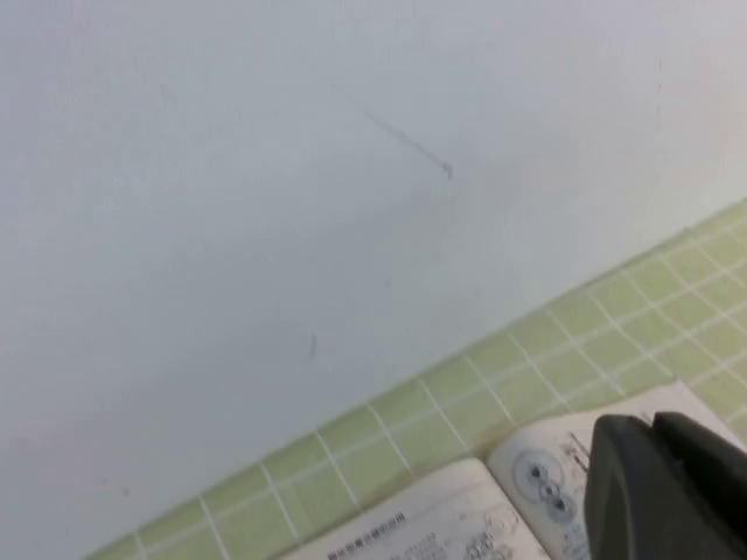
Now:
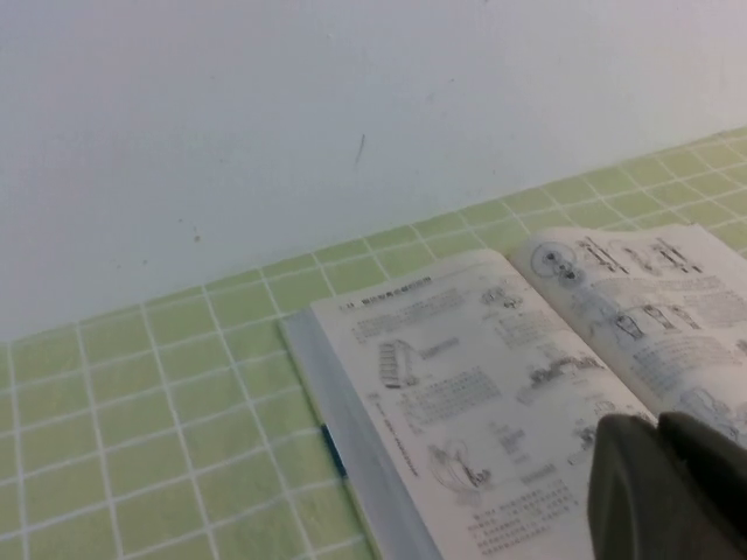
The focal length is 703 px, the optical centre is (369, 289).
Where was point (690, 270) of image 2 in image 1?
hidden
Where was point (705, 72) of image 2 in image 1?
[678, 198]
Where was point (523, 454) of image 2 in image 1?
out of view
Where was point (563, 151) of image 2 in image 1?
[532, 304]
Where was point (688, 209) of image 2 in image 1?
[667, 354]
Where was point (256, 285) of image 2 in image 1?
[200, 532]
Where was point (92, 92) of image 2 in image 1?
out of view
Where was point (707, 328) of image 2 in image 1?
hidden
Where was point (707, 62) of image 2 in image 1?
[681, 189]
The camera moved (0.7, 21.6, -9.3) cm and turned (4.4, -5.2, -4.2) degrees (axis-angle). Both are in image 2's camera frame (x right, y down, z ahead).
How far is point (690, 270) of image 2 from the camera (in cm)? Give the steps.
Match in image 1: hidden, so can't triangulate
Depth: about 63.2 cm
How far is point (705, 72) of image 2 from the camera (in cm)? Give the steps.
Match in image 1: (678, 198)
Lens distortion: small
Without the rotation = (678, 198) rotated by (-4.4, 5.2, 4.2) degrees = (760, 276)
Parallax in y = 276 - 72 = 204 px
Pixels from centre = 276 - 289 = -13 px
Depth = (focal length * move down - pixels from centre * move ahead) / parallax = (703 * 21.6 - (-13) * (-9.3)) / 204 = (15184.8 - 120.9) / 204 = 15063.9 / 204 = 73.8 cm
